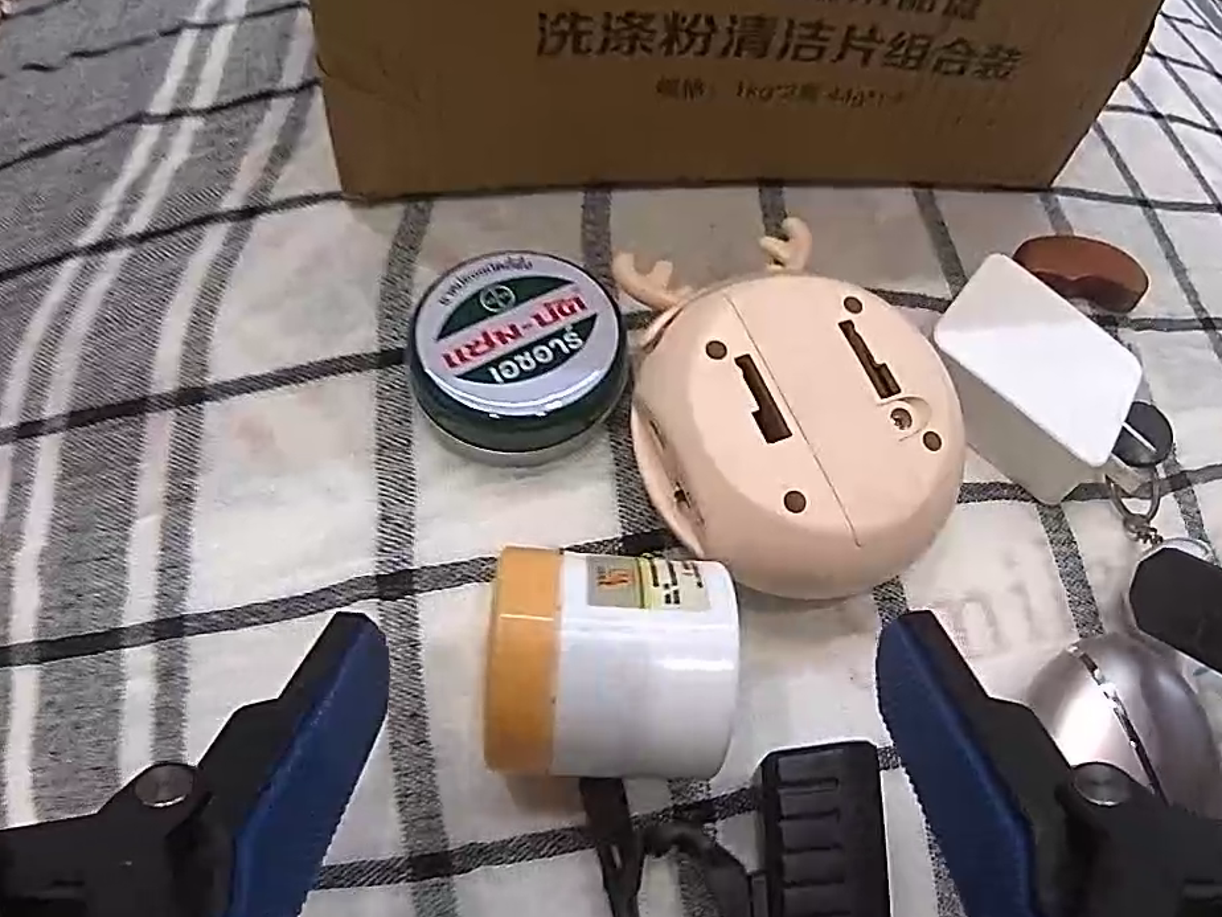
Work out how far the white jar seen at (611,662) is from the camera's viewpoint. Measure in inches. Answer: ~4.7 in
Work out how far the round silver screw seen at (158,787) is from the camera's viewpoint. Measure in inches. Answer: ~2.7 in
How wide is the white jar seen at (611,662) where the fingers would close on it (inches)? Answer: ~1.5 in
